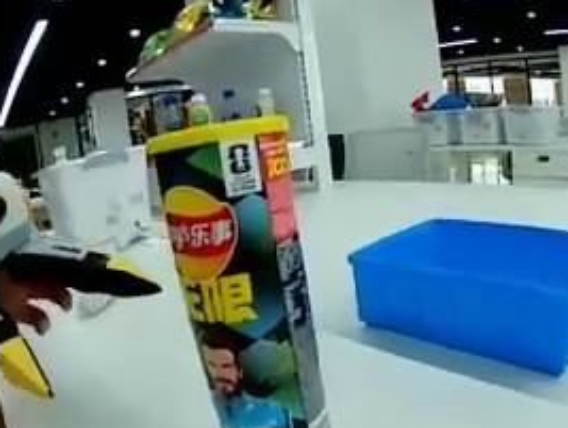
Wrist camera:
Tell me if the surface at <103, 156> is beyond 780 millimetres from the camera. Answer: Yes
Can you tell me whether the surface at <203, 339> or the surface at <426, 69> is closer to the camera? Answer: The surface at <203, 339>
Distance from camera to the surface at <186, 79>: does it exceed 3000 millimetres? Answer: No
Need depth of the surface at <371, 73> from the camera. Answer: 2958 millimetres
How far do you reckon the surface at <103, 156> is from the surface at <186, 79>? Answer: 683 millimetres
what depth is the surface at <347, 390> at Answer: 331 millimetres
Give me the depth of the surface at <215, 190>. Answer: 193 millimetres
